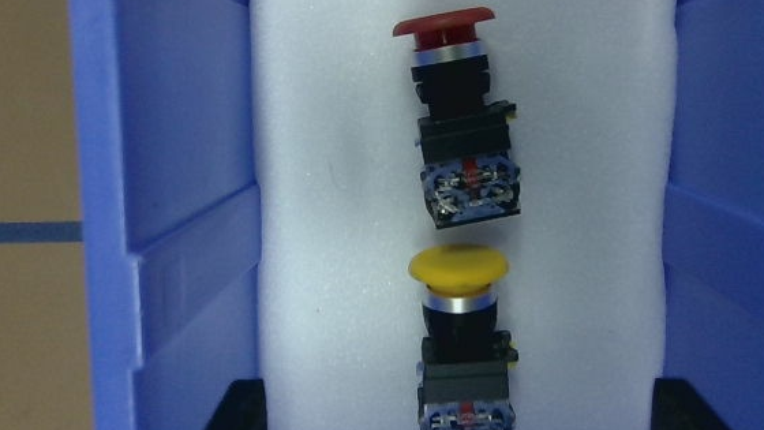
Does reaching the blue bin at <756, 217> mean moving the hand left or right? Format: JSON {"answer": "right"}
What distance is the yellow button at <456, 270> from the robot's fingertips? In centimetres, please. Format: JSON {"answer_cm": 7.8}
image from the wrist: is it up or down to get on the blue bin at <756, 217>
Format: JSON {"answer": "up"}
